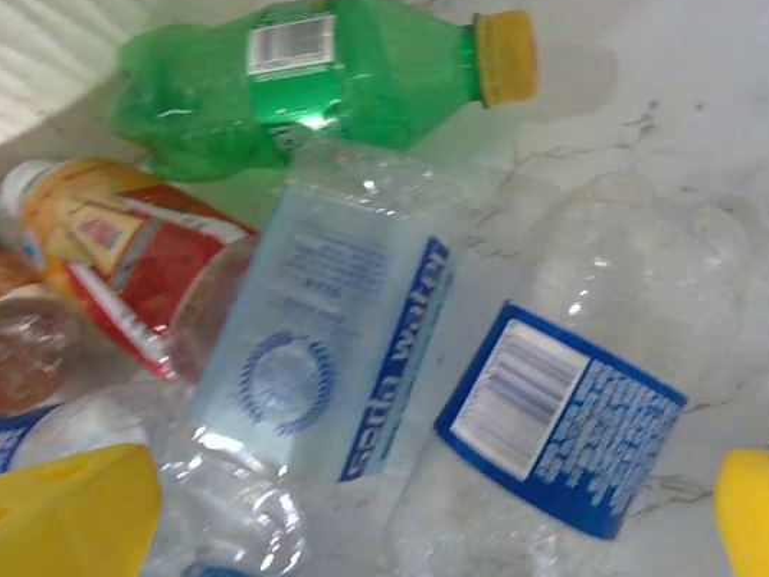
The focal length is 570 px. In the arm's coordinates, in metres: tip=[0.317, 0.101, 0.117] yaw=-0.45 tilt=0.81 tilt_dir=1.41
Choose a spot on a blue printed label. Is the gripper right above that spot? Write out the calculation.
Blue printed label: at (550, 413)
Going straight down, the gripper lands at: (494, 471)
Offset right in the image ≈ 0.014 m
Offset up in the image ≈ 0.014 m
Image right, in the arm's axes = (cos(yaw), sin(yaw)) = (cos(-0.45), sin(-0.45)) = (0.900, -0.435)
Image up, in the arm's axes = (-sin(yaw), cos(yaw)) = (0.435, 0.900)
Move = offset right * image right + offset up * image up = 0.014 * (0.900, -0.435) + 0.014 * (0.435, 0.900) = (0.019, 0.007) m
New position = tip + move = (0.317, 0.101) + (0.019, 0.007) = (0.336, 0.108) m
Length of the move = sqrt(0.019^2 + 0.007^2) = 0.02025 m
Lined up (within 0.02 m)? 0.02025 >= 0.02, so no
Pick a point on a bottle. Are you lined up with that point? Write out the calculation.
Bottle: at (357, 66)
Going straight down, the gripper lands at: (494, 471)
Offset right in the image ≈ -0.039 m
Offset up in the image ≈ 0.122 m
Image right, in the arm's axes = (cos(yaw), sin(yaw)) = (cos(-0.45), sin(-0.45)) = (0.900, -0.435)
Image up, in the arm's axes = (-sin(yaw), cos(yaw)) = (0.435, 0.900)
Move = offset right * image right + offset up * image up = -0.039 * (0.900, -0.435) + 0.122 * (0.435, 0.900) = (0.018, 0.127) m
New position = tip + move = (0.317, 0.101) + (0.018, 0.127) = (0.335, 0.228) m
Length of the move = sqrt(0.018^2 + 0.127^2) = 0.128 m
Lined up (within 0.02 m)? 0.128 >= 0.02, so no
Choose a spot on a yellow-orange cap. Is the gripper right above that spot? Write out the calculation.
Yellow-orange cap: at (506, 42)
Going straight down, the gripper lands at: (494, 471)
Offset right in the image ≈ 0.007 m
Offset up in the image ≈ 0.131 m
Image right, in the arm's axes = (cos(yaw), sin(yaw)) = (cos(-0.45), sin(-0.45)) = (0.900, -0.435)
Image up, in the arm's axes = (-sin(yaw), cos(yaw)) = (0.435, 0.900)
Move = offset right * image right + offset up * image up = 0.007 * (0.900, -0.435) + 0.131 * (0.435, 0.900) = (0.063, 0.115) m
New position = tip + move = (0.317, 0.101) + (0.063, 0.115) = (0.380, 0.216) m
Length of the move = sqrt(0.063^2 + 0.115^2) = 0.131 m
Lined up (within 0.02 m)? 0.131 >= 0.02, so no
